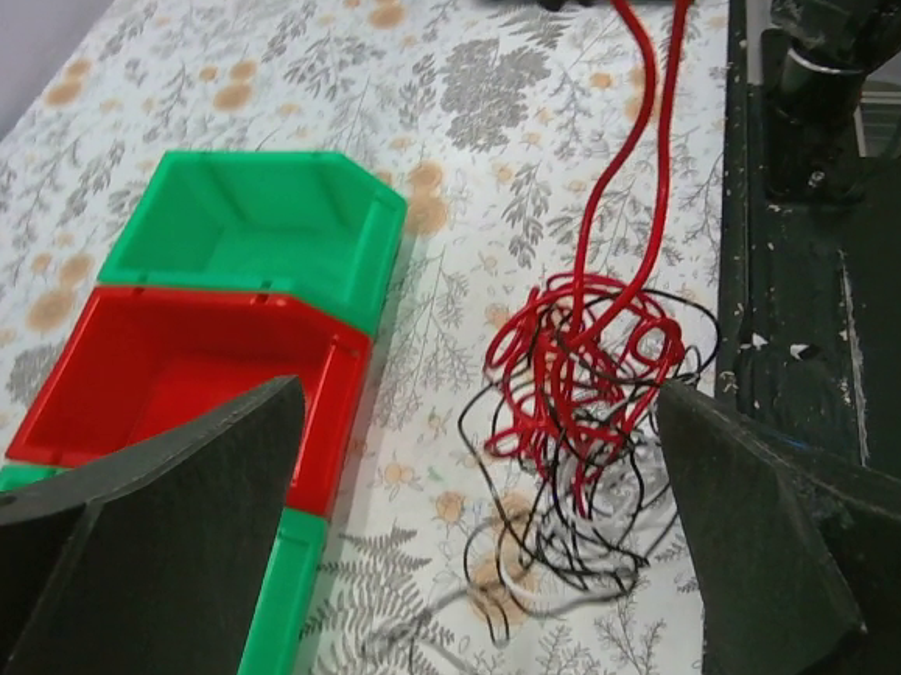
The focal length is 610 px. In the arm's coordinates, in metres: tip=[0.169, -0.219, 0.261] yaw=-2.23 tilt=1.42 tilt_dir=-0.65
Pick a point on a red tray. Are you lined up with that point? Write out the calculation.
Red tray: pixel (153, 358)
Going straight down, the gripper lands at: (531, 566)
Offset right in the image ≈ -0.269 m
Offset up in the image ≈ 0.143 m
Image right, in the arm's axes = (cos(yaw), sin(yaw)) = (cos(-2.23), sin(-2.23)) = (-0.612, -0.790)
Image up, in the arm's axes = (-sin(yaw), cos(yaw)) = (0.790, -0.612)
Move = offset right · image right + offset up · image up = -0.269 · (-0.612, -0.790) + 0.143 · (0.790, -0.612) = (0.278, 0.125) m
Target = tip + move = (0.169, -0.219) + (0.278, 0.125) = (0.447, -0.094) m
Length of the move = √(0.278² + 0.125²) = 0.305 m
Lined up (within 0.02 m)? 0.305 ≥ 0.02, so no
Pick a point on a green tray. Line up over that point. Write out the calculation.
Green tray: pixel (305, 226)
Going straight down, the gripper lands at: (531, 566)
Offset right in the image ≈ -0.176 m
Offset up in the image ≈ 0.265 m
Image right, in the arm's axes = (cos(yaw), sin(yaw)) = (cos(-2.23), sin(-2.23)) = (-0.612, -0.790)
Image up, in the arm's axes = (-sin(yaw), cos(yaw)) = (0.790, -0.612)
Move = offset right · image right + offset up · image up = -0.176 · (-0.612, -0.790) + 0.265 · (0.790, -0.612) = (0.317, -0.023) m
Target = tip + move = (0.169, -0.219) + (0.317, -0.023) = (0.486, -0.242) m
Length of the move = √(0.317² + (-0.023)²) = 0.318 m
Lined up before moving (within 0.02 m)? 0.318 ≥ 0.02, so no
